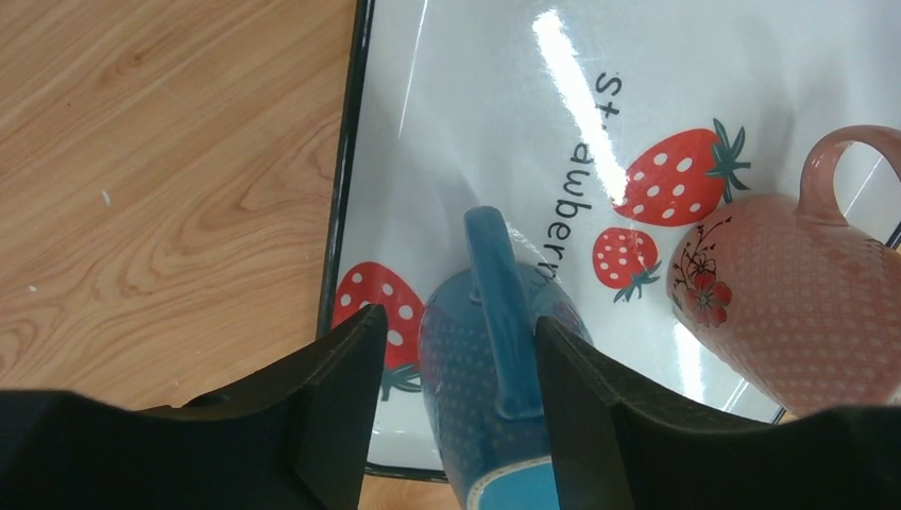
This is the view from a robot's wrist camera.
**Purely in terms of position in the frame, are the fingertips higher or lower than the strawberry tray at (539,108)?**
lower

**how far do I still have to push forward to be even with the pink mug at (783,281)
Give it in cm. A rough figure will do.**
3 cm

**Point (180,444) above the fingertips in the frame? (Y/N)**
N

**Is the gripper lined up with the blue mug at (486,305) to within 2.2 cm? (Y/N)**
Y

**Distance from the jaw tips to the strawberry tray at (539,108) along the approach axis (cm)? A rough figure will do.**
9 cm

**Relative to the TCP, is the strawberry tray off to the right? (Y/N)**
Y

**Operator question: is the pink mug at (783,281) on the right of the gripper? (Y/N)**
Y

